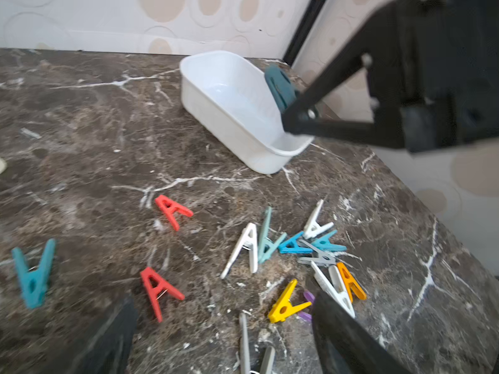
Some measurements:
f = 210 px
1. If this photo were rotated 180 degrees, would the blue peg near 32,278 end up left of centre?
No.
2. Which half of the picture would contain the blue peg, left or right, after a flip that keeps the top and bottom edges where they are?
Right.
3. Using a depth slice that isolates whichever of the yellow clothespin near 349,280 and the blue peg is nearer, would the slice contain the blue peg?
Yes.
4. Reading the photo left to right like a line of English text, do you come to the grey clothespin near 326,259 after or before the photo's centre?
After.
